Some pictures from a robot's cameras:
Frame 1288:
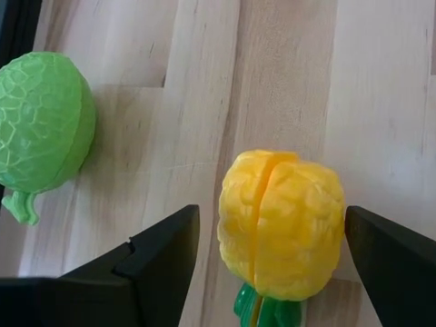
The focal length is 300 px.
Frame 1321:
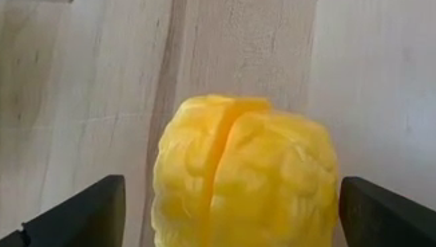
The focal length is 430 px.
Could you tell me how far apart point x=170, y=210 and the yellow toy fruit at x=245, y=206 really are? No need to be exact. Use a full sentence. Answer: Point x=170, y=210 and the yellow toy fruit at x=245, y=206 are 2 cm apart.
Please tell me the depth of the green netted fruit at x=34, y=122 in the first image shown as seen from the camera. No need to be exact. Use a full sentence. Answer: By my estimate, the green netted fruit at x=34, y=122 in the first image shown is 14 cm from the camera.
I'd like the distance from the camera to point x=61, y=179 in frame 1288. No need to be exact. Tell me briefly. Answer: The depth of point x=61, y=179 in frame 1288 is 15 cm.
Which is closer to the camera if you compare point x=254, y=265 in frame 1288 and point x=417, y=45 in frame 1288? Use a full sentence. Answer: Of the two, point x=254, y=265 in frame 1288 and point x=417, y=45 in frame 1288, the one nearest the camera is point x=254, y=265 in frame 1288.
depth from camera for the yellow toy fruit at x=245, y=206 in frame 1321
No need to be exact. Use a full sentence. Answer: The photo places the yellow toy fruit at x=245, y=206 in frame 1321 at a depth of 10 cm.
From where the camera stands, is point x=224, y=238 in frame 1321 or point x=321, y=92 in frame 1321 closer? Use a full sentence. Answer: Looking at point x=224, y=238 in frame 1321 and point x=321, y=92 in frame 1321, the camera sits closer to point x=224, y=238 in frame 1321.
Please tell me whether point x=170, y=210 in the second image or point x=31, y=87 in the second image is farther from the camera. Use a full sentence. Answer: Of point x=170, y=210 in the second image and point x=31, y=87 in the second image, the camera is farther from point x=31, y=87 in the second image.
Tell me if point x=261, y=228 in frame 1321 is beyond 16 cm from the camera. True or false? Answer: false
